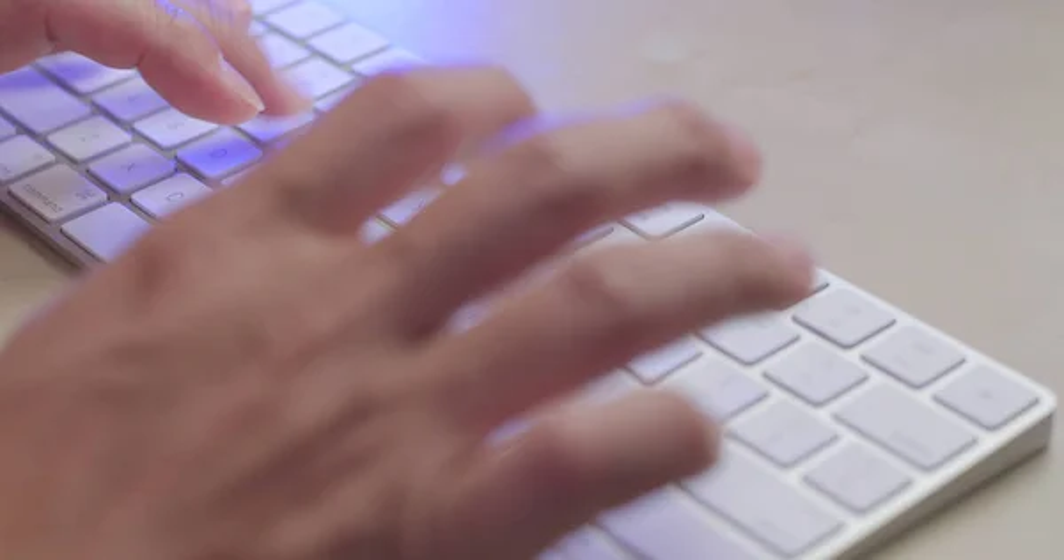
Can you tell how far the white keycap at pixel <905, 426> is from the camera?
35.8 cm

